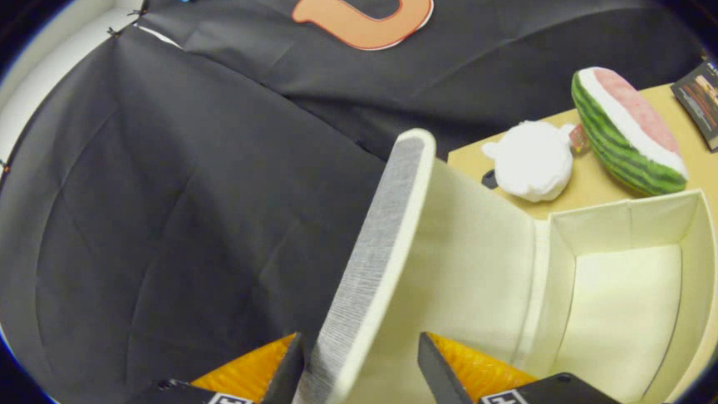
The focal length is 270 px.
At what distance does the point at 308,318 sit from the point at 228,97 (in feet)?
2.769

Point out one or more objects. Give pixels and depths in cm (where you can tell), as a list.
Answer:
- watermelon-slice cushion [627,130]
- storage box [666,219]
- dark booklet [711,105]
- white plush toy [533,160]: 37.4 cm

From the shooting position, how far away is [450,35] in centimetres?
49.4

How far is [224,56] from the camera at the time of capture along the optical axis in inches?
27.59

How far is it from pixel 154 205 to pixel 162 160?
0.511ft

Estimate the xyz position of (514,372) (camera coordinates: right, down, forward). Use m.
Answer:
(0.068, 0.084, 0.077)

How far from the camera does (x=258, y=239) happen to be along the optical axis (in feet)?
2.409

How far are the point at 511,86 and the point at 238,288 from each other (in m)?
0.994

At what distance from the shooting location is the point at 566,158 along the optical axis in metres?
0.340

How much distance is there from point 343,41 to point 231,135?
448 millimetres

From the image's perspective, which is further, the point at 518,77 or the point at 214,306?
the point at 214,306

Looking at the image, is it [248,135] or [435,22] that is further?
[248,135]

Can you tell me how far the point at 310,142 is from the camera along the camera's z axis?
0.834 m

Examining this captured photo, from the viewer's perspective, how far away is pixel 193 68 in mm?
656

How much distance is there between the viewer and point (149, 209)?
600 millimetres

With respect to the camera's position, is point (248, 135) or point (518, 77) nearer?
point (518, 77)

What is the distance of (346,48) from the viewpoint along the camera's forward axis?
2.034ft

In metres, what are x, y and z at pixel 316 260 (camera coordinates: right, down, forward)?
(-0.132, 0.205, 0.798)
